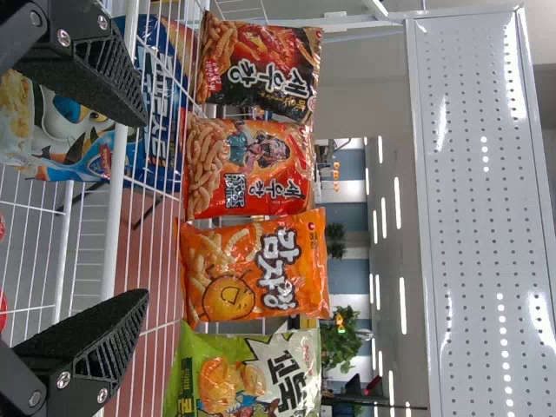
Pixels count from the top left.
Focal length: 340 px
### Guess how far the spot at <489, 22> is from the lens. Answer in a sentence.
The distance between the camera and the spot at <489, 22> comes out to 22.2 inches.

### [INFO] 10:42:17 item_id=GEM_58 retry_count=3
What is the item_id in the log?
GEM_58

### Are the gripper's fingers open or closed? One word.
Open

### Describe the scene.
Colorful snack bags with Korean lettering are lined up on a white wire rack, and the image appears turned sideways. Black gripper fingers reach in from the left, and a white perforated panel stands on the right. Green plants and rows of ceiling lights show in the background.

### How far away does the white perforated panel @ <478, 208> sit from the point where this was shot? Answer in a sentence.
The camera depth at the white perforated panel @ <478, 208> is 20.1 inches.

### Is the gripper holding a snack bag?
No, the gripper isn't holding anything.

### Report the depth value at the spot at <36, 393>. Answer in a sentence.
Looking through the camera, the spot at <36, 393> is about 3.6 inches away.

